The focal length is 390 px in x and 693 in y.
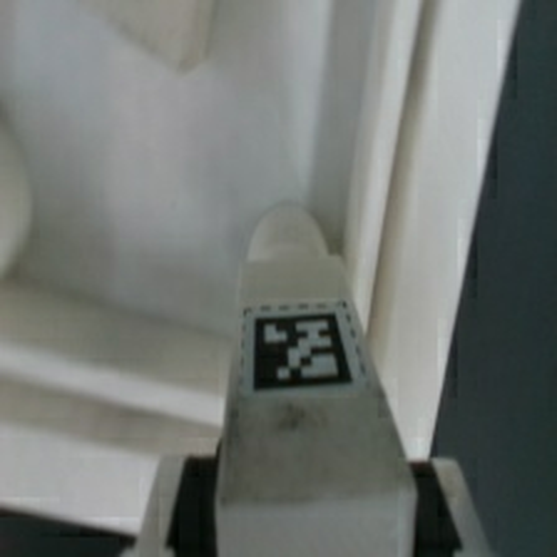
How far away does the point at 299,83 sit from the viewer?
0.136 metres

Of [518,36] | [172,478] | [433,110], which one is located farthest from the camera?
[518,36]

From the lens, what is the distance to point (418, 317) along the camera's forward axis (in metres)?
0.125

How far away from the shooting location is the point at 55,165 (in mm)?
143

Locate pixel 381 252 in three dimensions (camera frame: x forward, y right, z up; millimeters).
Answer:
(127, 32, 4)

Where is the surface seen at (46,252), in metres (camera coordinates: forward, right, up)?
(0.150, -0.090, 0.005)

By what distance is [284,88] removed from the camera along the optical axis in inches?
5.38

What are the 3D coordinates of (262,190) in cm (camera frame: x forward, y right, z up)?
(14.4, -0.7, 1.7)

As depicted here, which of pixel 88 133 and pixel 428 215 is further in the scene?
pixel 88 133

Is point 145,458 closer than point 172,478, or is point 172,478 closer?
point 172,478

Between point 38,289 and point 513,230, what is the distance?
0.594ft

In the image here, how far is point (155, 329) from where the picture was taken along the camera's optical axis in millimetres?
151

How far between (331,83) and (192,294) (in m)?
0.069

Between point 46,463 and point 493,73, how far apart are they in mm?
160

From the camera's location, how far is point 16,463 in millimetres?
138

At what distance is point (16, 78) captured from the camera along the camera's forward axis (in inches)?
5.43

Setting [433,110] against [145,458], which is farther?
[145,458]

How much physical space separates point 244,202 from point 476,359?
0.100 metres

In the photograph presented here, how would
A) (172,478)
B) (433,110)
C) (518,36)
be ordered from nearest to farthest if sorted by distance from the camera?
(172,478), (433,110), (518,36)

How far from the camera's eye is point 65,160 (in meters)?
0.143

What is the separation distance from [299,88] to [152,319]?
75 mm

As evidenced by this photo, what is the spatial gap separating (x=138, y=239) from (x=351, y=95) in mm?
84

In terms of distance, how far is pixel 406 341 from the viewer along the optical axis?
0.127m
